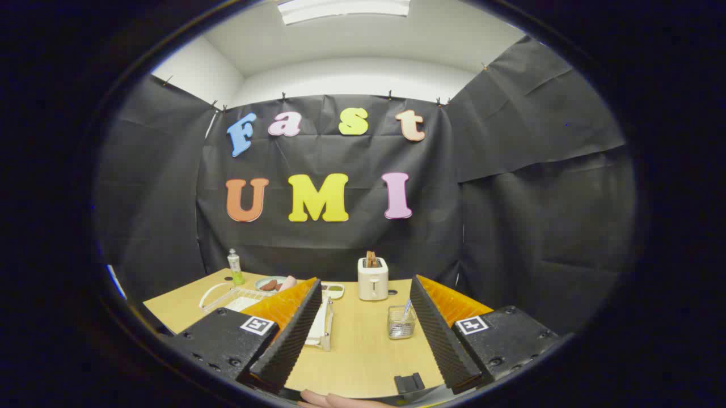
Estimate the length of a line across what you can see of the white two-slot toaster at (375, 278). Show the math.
True span ≈ 11.9 cm
Edge pixels: (357, 279), (388, 278)
Span in the image = √((388 − 357)² + (279 − 278)²) = 31 px
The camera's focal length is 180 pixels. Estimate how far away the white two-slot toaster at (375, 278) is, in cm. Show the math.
Distance from the camera = focal length × true span ÷ span in the image = 180 × 11.9 ÷ 31 = 69.1 cm
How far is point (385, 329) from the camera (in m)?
0.442
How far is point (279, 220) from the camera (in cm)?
95.8
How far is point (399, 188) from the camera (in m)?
1.057
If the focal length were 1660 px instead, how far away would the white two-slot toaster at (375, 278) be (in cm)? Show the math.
Distance from the camera = focal length × true span ÷ span in the image = 1660 × 11.9 ÷ 31 = 637.2 cm
